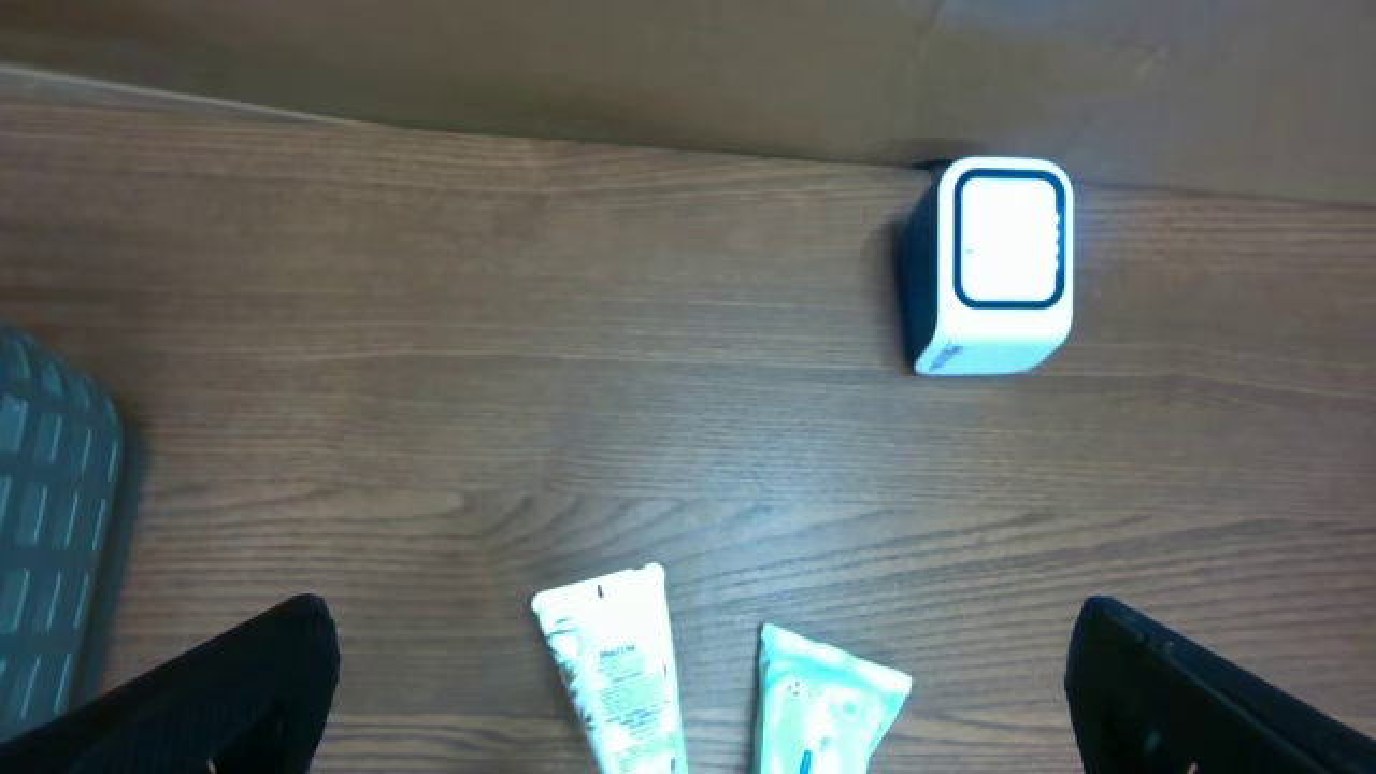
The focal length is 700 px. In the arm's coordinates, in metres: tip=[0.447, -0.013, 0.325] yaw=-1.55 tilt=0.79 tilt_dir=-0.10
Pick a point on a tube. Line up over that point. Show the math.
Tube: at (605, 613)
Going straight down, the gripper lands at: (615, 627)
Error right in the picture ≈ -0.007 m
Error up in the picture ≈ 0.007 m
Picture right, in the arm's axes = (cos(yaw), sin(yaw)) = (cos(-1.55), sin(-1.55)) = (0.021, -1.000)
Picture up, in the arm's axes = (-sin(yaw), cos(yaw)) = (1.000, 0.021)
Move = error right * picture right + error up * picture up = -0.007 * (0.021, -1.000) + 0.007 * (1.000, 0.021) = (0.007, 0.007) m
Target = tip + move = (0.447, -0.013) + (0.007, 0.007) = (0.454, -0.006) m
Length of the move = sqrt(0.007^2 + 0.007^2) = 0.010 m
Lined up before moving (within 0.02 m)? 0.010 < 0.02, so yes
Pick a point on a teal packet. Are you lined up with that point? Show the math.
Teal packet: at (833, 697)
Going straight down, the gripper lands at: (615, 627)
Error right in the picture ≈ 0.122 m
Error up in the picture ≈ -0.036 m
Picture right, in the arm's axes = (cos(yaw), sin(yaw)) = (cos(-1.55), sin(-1.55)) = (0.021, -1.000)
Picture up, in the arm's axes = (-sin(yaw), cos(yaw)) = (1.000, 0.021)
Move = error right * picture right + error up * picture up = 0.122 * (0.021, -1.000) + (-0.036) * (1.000, 0.021) = (-0.033, -0.123) m
Target = tip + move = (0.447, -0.013) + (-0.033, -0.123) = (0.414, -0.136) m
Length of the move = sqrt((-0.033)^2 + (-0.123)^2) = 0.127 m
Lined up (within 0.02 m)? 0.127 >= 0.02, so no
